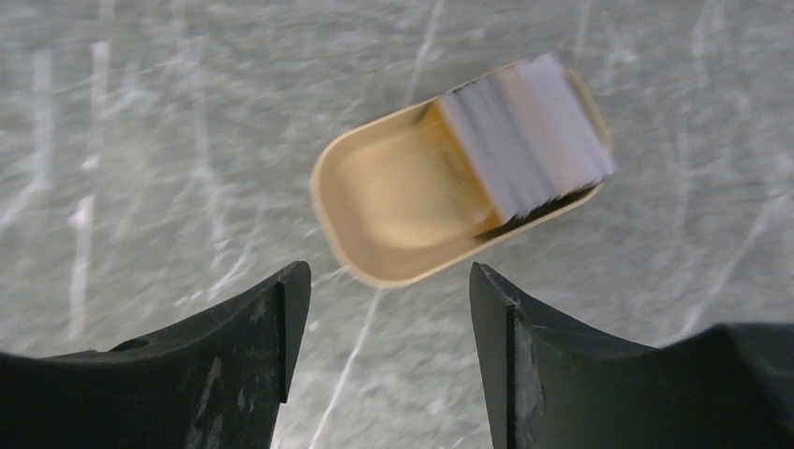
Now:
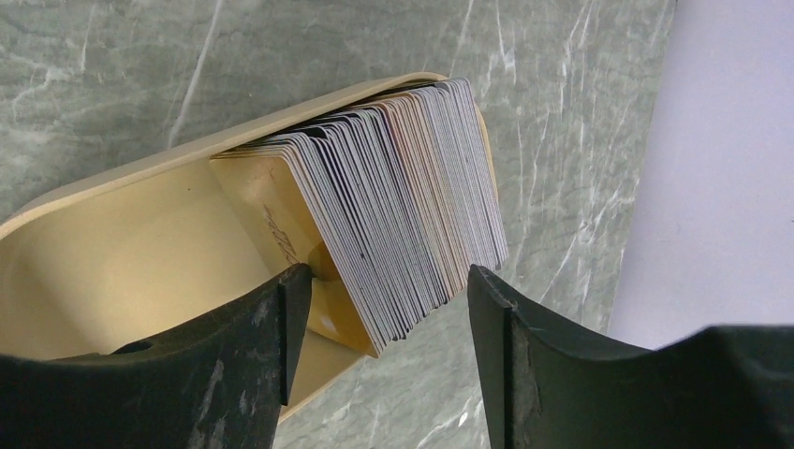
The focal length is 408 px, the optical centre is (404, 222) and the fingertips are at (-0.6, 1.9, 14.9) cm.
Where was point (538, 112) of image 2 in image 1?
[674, 89]
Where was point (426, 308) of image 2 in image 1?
[541, 196]
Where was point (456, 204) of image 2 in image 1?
[551, 124]
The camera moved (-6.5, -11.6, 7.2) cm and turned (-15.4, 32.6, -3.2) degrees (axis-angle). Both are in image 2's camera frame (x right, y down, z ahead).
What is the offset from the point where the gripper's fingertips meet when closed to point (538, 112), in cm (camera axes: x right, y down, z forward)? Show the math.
In image 1: (674, 89)
Lens distortion: small
Corrected for the turn = (674, 89) rotated by (15.4, -32.6, 3.2) degrees = (432, -1)
Shift in y = -1 - 112 = -113 px
Pixels from centre = -1 - 222 = -223 px
Depth = (focal length * move down - pixels from centre * move ahead) / shift = (408 * (-11.6) - (-223) * 7.2) / (-113) = (-4732.8 - (-1605.6)) / (-113) = -3127.2 / (-113) = 27.7 cm
Right of the camera = (x - centre x) * depth / focal length = (538 - 404) * 27.7 / 408 = 9.1 cm
Down from the camera = (y - centre y) * depth / focal length = (112 - 222) * 27.7 / 408 = -7.5 cm
Offset = (right, down, depth) - fingertips = (9.1, -7.5, 27.7) - (-0.6, 1.9, 14.9) = (9.7, -9.4, 12.8) cm
Would closing now pinch that exact spot? no
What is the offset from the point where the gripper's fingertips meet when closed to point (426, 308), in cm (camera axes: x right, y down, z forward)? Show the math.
In image 1: (541, 196)
Lens distortion: small
Corrected for the turn = (541, 196) rotated by (15.4, -32.6, 3.2) degrees = (306, 82)
Shift in y = 82 - 308 = -226 px
Pixels from centre = 82 - 222 = -140 px
Depth = (focal length * move down - pixels from centre * move ahead) / shift = (408 * (-11.6) - (-140) * 7.2) / (-226) = (-4732.8 - (-1008)) / (-226) = -3724.8 / (-226) = 16.5 cm
Right of the camera = (x - centre x) * depth / focal length = (426 - 404) * 16.5 / 408 = 0.9 cm
Down from the camera = (y - centre y) * depth / focal length = (308 - 222) * 16.5 / 408 = 3.5 cm
Offset = (right, down, depth) - fingertips = (0.9, 3.5, 16.5) - (-0.6, 1.9, 14.9) = (1.5, 1.6, 1.6) cm
Would closing now pinch that exact spot? no
